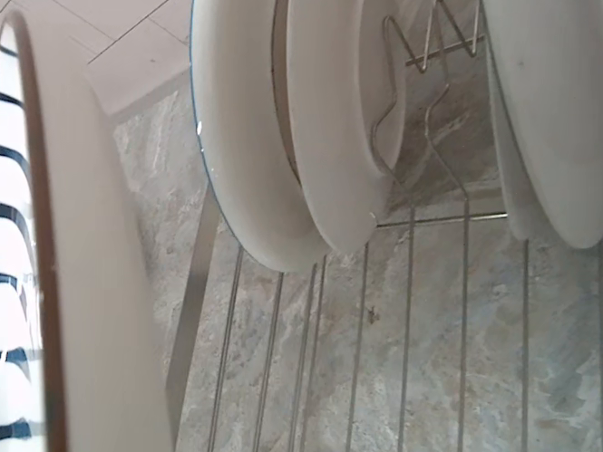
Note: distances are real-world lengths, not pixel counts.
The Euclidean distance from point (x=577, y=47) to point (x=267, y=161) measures 0.127 m.
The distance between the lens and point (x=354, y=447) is 0.398 m.
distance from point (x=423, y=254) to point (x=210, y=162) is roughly 0.176 m
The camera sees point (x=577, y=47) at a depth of 0.224 m.
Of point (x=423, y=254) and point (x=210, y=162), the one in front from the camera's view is point (x=210, y=162).
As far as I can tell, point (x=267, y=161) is 0.297 m from the camera.
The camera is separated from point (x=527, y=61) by 0.213 m.
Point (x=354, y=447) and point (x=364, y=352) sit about 0.053 m from each other.
